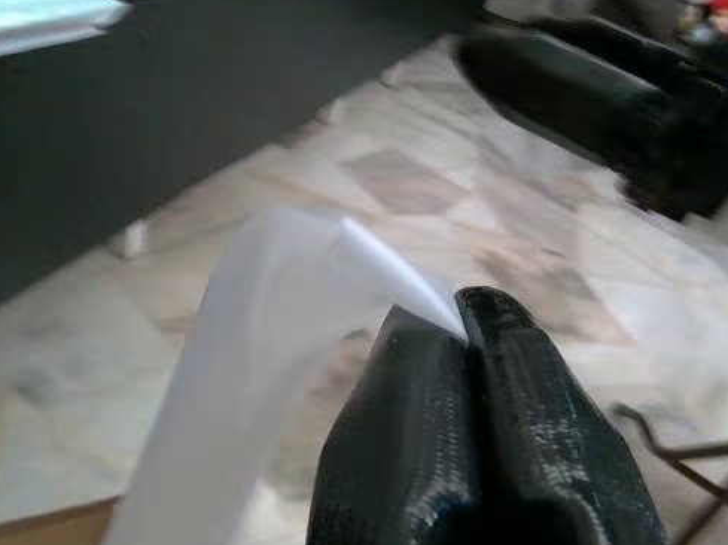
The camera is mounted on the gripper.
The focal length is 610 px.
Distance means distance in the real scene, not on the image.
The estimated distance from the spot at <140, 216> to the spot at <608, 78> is 76.1 cm.
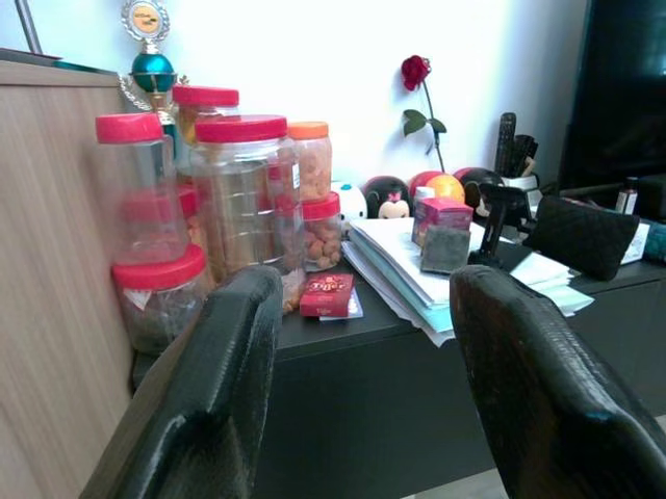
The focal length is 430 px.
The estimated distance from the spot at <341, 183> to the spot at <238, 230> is 34.5 cm.
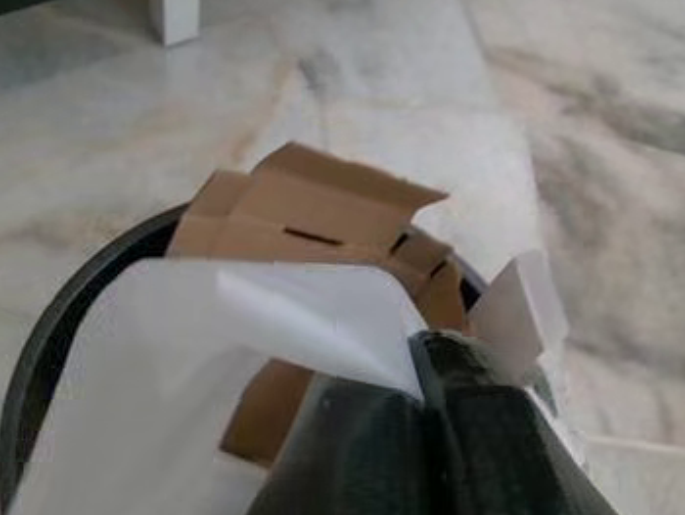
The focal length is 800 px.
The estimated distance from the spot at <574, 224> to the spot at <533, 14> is 26.8 cm.
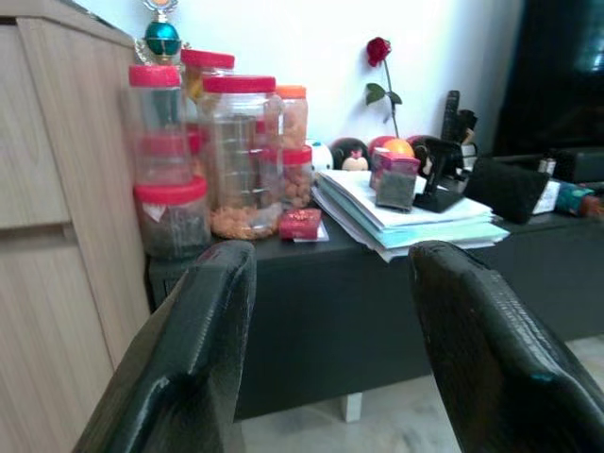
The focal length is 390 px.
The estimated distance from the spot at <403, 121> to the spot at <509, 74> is 27.0 cm.
